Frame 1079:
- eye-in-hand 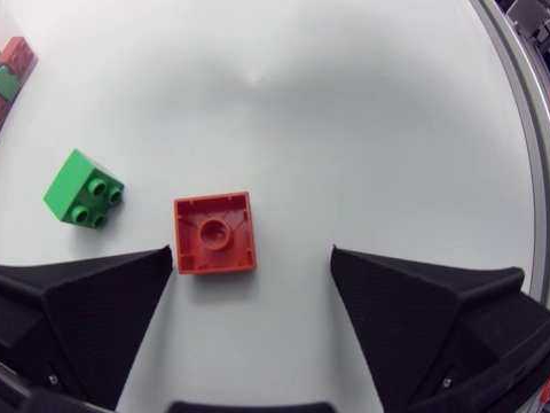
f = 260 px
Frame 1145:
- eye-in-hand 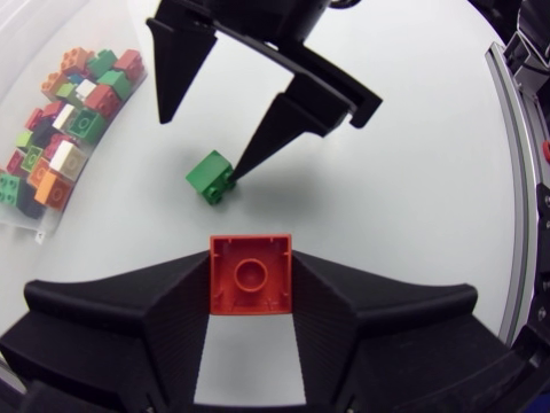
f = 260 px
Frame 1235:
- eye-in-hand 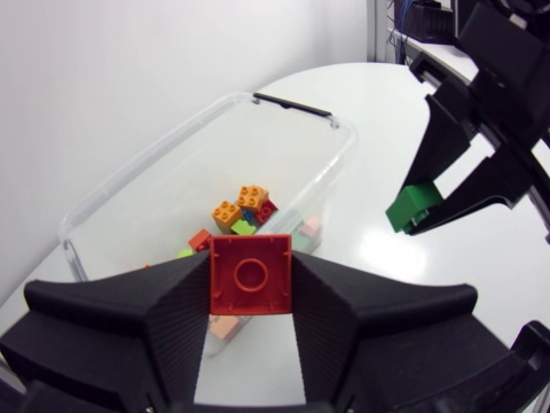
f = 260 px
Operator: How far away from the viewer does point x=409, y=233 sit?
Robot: 161 millimetres
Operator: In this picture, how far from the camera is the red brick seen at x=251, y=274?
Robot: 102 millimetres
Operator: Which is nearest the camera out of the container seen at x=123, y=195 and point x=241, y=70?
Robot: the container seen at x=123, y=195
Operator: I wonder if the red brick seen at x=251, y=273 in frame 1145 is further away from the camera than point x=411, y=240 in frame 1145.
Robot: no
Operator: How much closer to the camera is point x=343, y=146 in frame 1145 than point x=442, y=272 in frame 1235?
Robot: 77 millimetres
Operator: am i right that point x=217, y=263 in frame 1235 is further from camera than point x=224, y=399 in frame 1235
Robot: no
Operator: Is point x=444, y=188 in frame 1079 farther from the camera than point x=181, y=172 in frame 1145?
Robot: no
